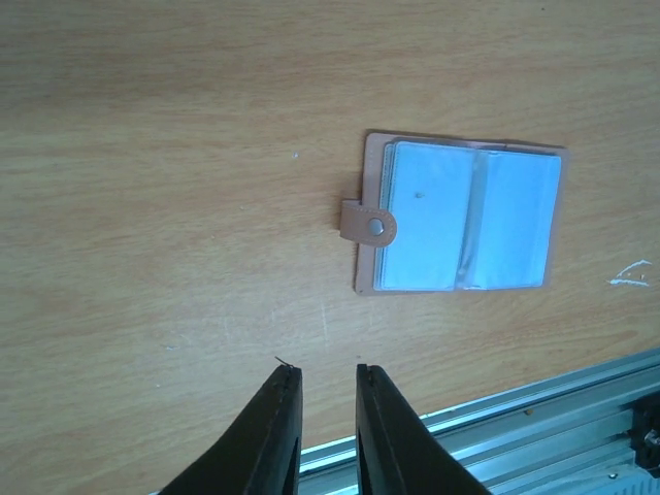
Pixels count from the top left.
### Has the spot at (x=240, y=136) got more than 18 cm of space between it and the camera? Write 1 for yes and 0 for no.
1

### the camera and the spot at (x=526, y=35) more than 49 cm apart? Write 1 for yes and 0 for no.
0

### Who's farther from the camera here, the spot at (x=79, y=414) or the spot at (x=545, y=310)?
spot at (x=545, y=310)

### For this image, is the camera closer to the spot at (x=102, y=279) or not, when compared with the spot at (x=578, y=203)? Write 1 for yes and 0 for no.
1

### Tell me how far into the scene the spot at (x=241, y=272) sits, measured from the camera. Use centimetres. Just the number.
24.3

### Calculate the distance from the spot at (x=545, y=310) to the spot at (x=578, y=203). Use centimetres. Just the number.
8.7

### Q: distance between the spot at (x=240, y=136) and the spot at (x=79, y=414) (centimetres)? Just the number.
18.6

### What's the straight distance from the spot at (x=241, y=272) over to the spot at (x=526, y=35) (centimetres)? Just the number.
24.1

